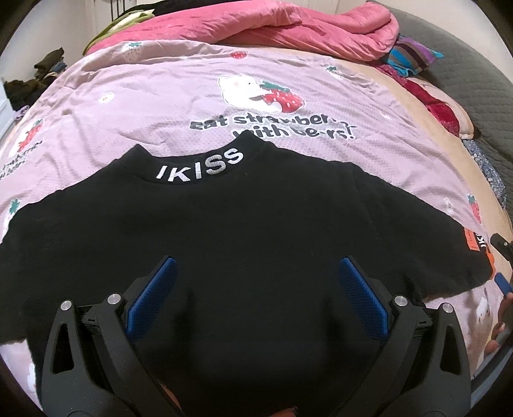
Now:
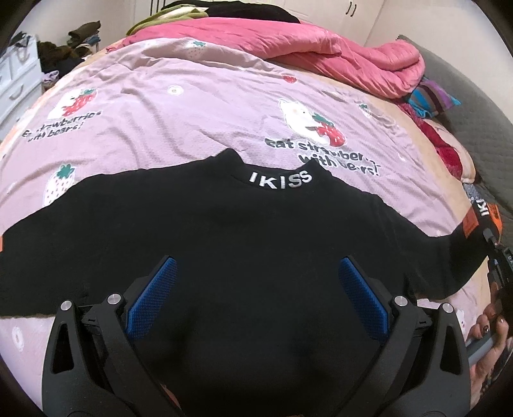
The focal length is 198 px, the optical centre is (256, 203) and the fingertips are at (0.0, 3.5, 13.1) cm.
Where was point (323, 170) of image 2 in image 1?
[261, 142]
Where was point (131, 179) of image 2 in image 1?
[49, 203]
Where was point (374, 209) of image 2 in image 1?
[349, 182]
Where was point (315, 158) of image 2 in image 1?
[252, 131]
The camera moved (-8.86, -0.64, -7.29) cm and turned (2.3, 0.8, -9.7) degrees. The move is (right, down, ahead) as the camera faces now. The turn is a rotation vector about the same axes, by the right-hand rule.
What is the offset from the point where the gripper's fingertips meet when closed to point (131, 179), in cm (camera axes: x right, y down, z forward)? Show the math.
Match in image 1: (49, 203)
Lens distortion: too large to triangulate
Depth ≈ 20.4 cm
Right of the camera ≈ -15.1 cm
Down from the camera ≈ -2.9 cm
Offset = (right, down, depth) − fingertips = (-15.1, -2.9, 20.4) − (0.0, 3.5, 13.1) = (-15.1, -6.4, 7.3) cm
If I closed now, would that point be between the fingertips? no
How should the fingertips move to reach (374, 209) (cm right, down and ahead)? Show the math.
Match in image 1: (349, 182)
Lens distortion: too large to triangulate
Depth ≈ 27.3 cm
Right of the camera ≈ 18.8 cm
Down from the camera ≈ 0.8 cm
Offset = (right, down, depth) − fingertips = (18.8, 0.8, 27.3) − (0.0, 3.5, 13.1) = (18.8, -2.7, 14.2) cm
If I closed now, would that point be between the fingertips? no
